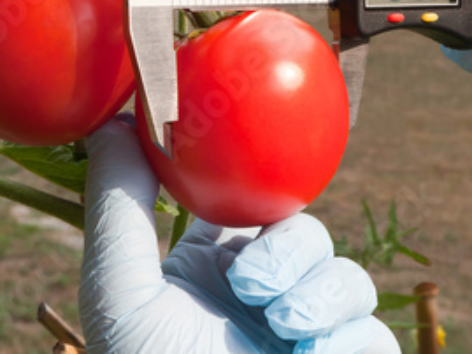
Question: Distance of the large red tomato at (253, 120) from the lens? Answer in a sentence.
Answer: In this image, the depth of the large red tomato at (253, 120) is roughly 40.3 centimetres.

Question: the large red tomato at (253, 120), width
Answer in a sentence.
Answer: Side to side, the width of the large red tomato at (253, 120) is about 6.5 centimetres.

